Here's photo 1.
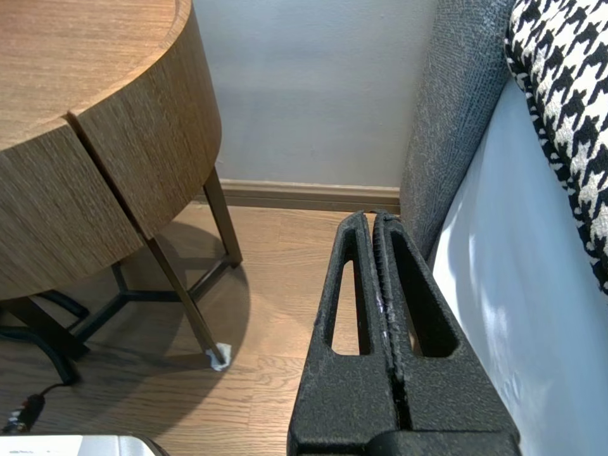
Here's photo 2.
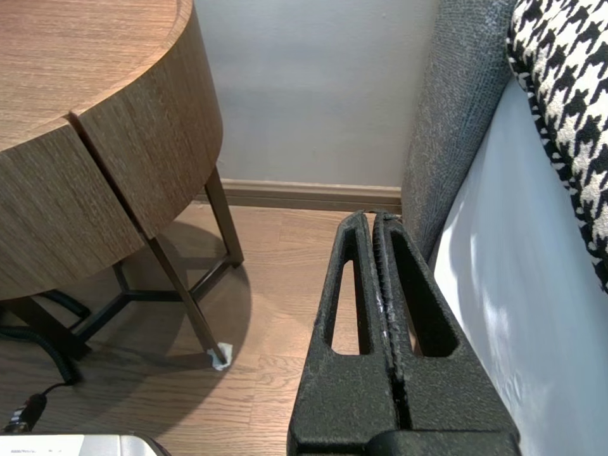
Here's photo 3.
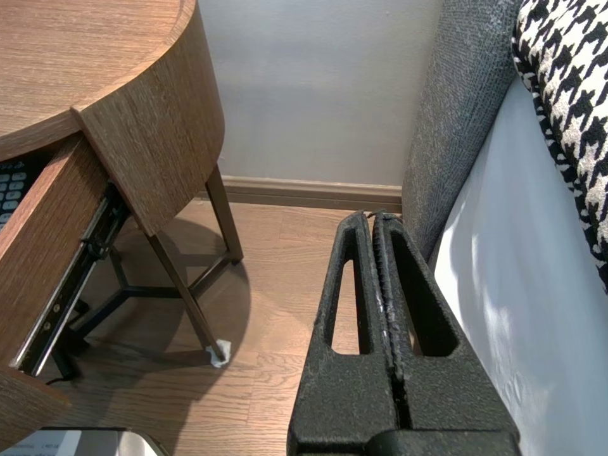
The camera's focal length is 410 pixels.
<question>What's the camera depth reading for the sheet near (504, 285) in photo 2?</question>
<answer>27.6 cm</answer>
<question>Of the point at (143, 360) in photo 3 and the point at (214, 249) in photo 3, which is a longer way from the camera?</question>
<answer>the point at (214, 249) in photo 3</answer>
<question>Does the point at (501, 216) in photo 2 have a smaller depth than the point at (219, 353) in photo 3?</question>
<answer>yep</answer>
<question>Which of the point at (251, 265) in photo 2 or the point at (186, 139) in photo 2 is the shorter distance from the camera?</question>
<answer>the point at (186, 139) in photo 2</answer>
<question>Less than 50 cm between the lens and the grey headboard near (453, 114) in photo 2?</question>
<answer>yep</answer>
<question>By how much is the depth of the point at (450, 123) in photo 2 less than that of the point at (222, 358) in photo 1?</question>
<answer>48.9 cm</answer>
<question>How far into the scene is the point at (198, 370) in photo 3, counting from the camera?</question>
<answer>85.8 cm</answer>
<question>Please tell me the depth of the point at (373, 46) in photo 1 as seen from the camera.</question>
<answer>60.3 cm</answer>
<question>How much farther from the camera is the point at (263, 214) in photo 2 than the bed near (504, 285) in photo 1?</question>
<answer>85.0 cm</answer>
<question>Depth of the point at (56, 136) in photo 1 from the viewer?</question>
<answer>28.0 cm</answer>
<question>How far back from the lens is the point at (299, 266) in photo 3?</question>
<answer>101.6 cm</answer>
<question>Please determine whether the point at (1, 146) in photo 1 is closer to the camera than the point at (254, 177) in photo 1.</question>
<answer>yep</answer>
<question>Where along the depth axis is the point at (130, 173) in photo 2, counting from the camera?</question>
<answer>34.1 cm</answer>
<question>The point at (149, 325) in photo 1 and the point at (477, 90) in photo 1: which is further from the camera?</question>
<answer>the point at (149, 325) in photo 1</answer>
